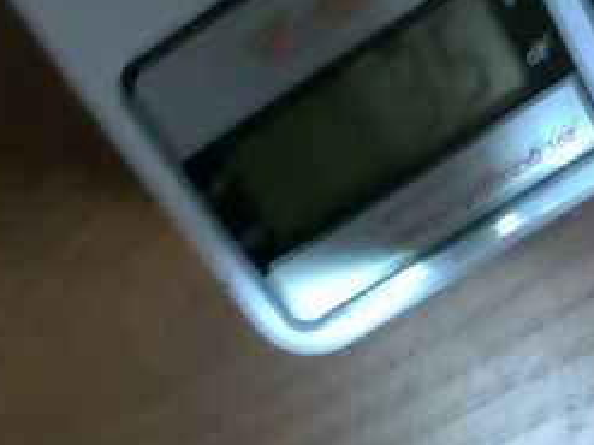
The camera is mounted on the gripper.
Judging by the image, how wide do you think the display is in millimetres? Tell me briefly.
The real-world width of the display is close to 20 mm.
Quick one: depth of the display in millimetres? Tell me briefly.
The display sits 134 mm from the camera.
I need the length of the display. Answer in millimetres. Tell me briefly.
The true length of the display, not its pixel size, is 52 mm.
